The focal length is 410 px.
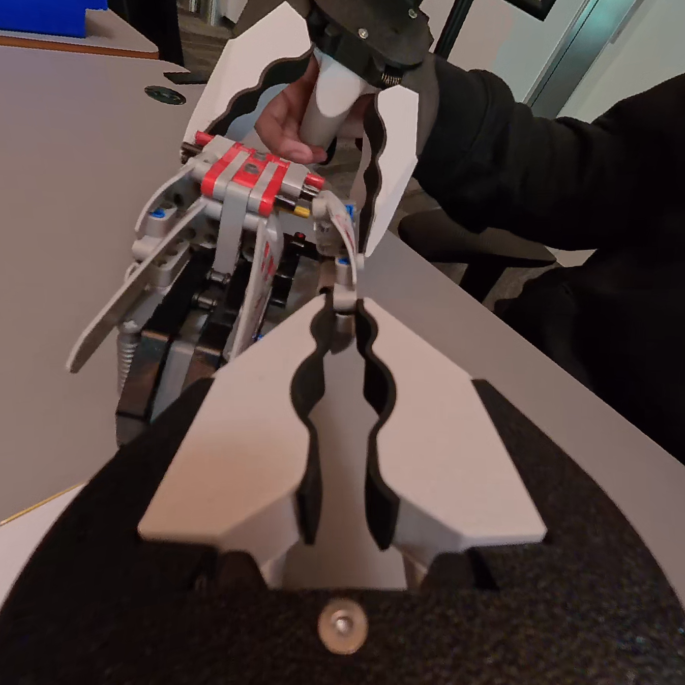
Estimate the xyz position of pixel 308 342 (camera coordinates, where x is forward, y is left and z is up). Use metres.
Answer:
(0.109, 0.009, 0.000)

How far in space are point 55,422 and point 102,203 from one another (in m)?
0.153

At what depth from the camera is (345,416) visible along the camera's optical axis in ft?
0.690

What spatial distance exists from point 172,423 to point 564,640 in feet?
0.241

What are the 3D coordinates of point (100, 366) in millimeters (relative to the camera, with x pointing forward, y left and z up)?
(183, 107, -11)

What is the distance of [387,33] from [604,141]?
0.805 feet

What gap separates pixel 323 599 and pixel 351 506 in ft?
0.434

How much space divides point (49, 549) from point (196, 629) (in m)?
0.030

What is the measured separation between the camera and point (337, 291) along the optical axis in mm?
135

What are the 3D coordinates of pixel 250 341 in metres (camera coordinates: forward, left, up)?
(0.142, 0.032, 0.000)

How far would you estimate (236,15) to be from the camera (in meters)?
3.256

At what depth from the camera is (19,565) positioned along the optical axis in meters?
0.129

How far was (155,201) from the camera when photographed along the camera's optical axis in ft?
0.458

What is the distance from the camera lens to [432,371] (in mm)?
99

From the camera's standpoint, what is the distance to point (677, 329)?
0.278 m

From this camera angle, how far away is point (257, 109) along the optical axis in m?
0.230

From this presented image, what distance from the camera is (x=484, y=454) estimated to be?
0.078 metres

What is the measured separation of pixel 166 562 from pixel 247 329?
0.078 meters
